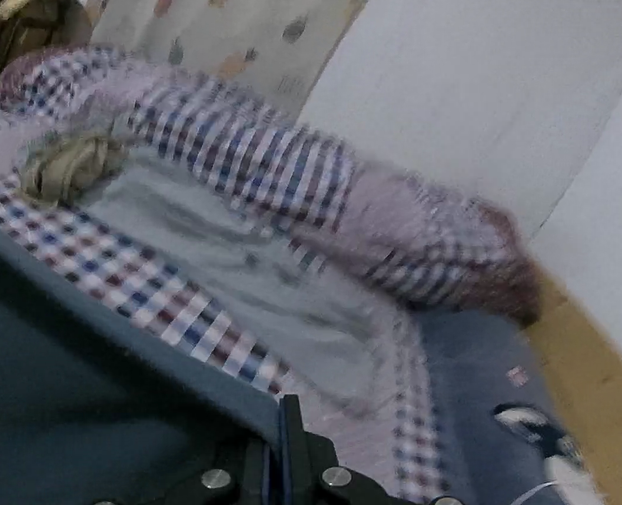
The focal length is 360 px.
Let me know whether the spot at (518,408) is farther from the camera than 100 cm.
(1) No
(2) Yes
1
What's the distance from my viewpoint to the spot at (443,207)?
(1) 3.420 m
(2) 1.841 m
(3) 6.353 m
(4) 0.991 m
4
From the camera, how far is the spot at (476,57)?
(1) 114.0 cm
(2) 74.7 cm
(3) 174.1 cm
1
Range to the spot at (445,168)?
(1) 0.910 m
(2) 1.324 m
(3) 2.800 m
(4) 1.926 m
2
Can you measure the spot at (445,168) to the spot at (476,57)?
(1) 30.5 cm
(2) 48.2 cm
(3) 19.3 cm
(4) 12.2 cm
2
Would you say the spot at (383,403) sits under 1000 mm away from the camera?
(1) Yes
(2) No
1
